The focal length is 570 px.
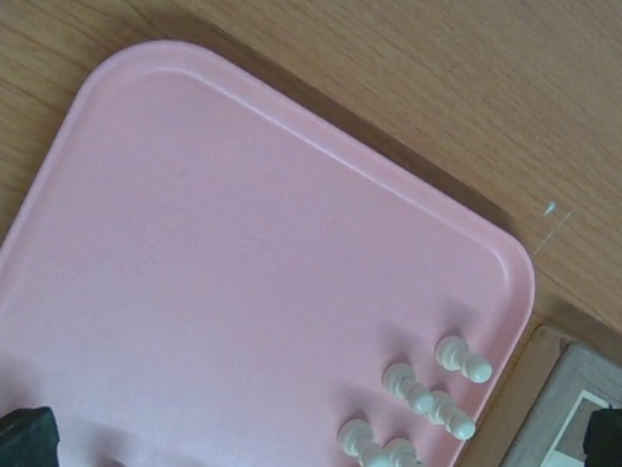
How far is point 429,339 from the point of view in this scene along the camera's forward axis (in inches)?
10.56

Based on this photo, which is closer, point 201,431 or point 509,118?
point 201,431

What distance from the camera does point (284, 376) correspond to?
244mm

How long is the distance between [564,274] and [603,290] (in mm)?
32

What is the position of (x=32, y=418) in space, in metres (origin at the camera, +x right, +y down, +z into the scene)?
(-0.043, 0.029, 0.088)

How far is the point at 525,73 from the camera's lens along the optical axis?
10.29 inches

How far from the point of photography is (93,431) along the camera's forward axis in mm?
219

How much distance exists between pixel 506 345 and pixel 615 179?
4.21 inches

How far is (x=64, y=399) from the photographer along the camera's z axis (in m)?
0.212

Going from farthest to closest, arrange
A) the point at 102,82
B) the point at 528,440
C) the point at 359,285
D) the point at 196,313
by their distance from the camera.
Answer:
the point at 528,440 > the point at 359,285 > the point at 196,313 > the point at 102,82

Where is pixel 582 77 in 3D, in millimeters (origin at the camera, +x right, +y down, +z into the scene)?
(132, -75, 273)

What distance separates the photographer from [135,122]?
0.663 feet

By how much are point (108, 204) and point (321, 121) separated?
8.4cm

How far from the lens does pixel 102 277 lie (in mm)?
209

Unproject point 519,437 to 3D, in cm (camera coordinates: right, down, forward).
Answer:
(10.2, 10.0, 27.5)

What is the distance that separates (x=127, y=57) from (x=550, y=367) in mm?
235

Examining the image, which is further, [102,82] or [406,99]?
[406,99]

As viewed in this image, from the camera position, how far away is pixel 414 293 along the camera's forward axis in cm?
26.0

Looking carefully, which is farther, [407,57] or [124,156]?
[407,57]

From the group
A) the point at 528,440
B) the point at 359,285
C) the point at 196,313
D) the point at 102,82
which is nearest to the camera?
the point at 102,82

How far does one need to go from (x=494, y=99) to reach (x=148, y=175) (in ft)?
0.513

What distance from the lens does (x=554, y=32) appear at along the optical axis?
262 mm

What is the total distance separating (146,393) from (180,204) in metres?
0.076
